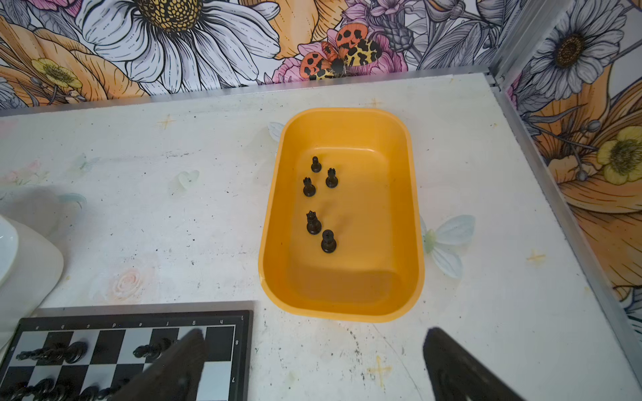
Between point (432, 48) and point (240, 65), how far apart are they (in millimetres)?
359

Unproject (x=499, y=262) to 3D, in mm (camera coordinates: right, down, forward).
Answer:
(228, 58, 276)

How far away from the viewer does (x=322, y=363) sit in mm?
246

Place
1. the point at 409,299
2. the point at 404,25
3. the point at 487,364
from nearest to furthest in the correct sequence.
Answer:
the point at 409,299 → the point at 487,364 → the point at 404,25

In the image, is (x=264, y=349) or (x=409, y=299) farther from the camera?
(x=264, y=349)

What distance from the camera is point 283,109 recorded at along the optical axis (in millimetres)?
404

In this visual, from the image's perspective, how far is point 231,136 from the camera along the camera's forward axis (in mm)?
386

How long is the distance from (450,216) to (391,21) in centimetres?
31.5

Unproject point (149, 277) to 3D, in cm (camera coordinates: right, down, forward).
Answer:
(-21.8, 8.1, 29.7)

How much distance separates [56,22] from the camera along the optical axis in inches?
13.93

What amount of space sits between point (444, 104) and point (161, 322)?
0.508 meters

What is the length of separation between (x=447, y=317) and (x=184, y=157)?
43.5 cm

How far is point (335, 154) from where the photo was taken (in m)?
0.349

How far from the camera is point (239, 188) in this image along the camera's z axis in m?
0.343

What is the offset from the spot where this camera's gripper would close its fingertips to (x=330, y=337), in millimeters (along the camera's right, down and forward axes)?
(19, 83, 161)

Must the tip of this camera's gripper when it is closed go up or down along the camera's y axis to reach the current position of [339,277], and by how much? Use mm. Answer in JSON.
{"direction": "down", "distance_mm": 25}

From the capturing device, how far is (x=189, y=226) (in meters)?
0.323

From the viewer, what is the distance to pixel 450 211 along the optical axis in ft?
1.005

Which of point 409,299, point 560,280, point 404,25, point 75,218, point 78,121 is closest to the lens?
point 409,299

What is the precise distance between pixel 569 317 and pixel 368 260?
0.733 ft

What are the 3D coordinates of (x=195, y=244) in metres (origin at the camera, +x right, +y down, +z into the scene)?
(-0.165, 0.042, 0.312)

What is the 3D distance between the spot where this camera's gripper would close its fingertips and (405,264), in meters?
0.188

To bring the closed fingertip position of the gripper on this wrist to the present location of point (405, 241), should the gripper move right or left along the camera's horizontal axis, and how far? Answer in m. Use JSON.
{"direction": "right", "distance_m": 0.104}

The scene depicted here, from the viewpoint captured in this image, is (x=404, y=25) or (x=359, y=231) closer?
(x=359, y=231)

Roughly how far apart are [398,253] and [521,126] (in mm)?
363

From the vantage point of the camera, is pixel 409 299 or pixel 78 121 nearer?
pixel 409 299

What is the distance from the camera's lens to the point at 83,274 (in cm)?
30.5
